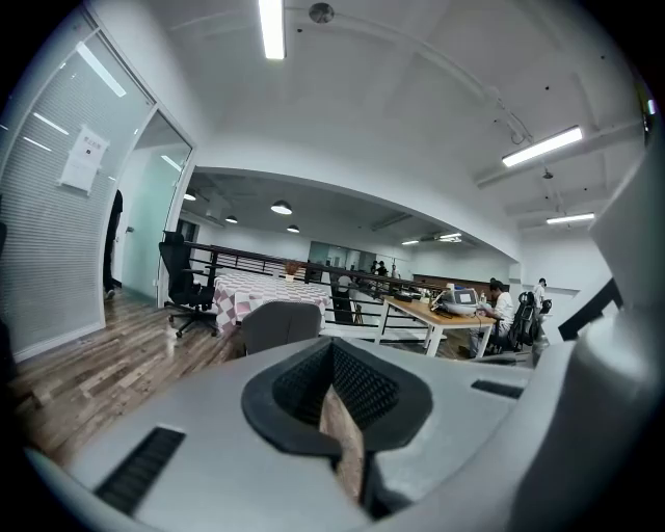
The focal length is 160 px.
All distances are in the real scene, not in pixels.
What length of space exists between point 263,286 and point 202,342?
100.4cm

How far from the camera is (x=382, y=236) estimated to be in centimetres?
710.5

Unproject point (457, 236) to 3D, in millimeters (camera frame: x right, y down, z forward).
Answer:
(4496, -883, 4592)

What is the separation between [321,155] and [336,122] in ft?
2.440

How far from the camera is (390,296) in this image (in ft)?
6.599

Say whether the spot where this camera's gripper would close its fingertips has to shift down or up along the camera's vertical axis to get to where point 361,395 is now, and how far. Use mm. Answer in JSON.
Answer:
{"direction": "down", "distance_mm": 19}

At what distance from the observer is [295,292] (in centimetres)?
126.9

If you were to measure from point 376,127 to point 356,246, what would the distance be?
5087 mm

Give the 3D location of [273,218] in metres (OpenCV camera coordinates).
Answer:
(-2.327, -1.768, 6.144)

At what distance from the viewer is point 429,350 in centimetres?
105.7

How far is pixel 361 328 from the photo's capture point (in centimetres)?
238.6

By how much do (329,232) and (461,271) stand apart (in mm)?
5734

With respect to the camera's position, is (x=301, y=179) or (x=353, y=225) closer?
(x=301, y=179)

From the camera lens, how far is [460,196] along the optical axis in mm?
2475

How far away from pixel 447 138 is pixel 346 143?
2.398 metres

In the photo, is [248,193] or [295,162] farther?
[248,193]

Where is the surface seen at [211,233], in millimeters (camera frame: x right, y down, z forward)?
(-5211, -1237, 5867)

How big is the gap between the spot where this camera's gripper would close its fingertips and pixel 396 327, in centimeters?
267.4

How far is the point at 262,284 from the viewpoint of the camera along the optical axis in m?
1.289

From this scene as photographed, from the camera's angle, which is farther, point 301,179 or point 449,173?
point 449,173

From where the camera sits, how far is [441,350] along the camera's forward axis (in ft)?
7.165

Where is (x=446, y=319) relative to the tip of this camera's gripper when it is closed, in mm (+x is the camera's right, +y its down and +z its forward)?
(984, 445, 1003)

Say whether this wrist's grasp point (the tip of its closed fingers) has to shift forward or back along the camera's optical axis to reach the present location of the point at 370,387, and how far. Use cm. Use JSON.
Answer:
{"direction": "back", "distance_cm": 4.5}

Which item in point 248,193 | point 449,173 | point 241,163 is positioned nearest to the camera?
point 241,163

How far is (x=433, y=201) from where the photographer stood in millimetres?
2355

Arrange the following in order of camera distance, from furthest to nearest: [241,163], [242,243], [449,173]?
1. [242,243]
2. [449,173]
3. [241,163]

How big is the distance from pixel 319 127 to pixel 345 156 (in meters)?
0.675
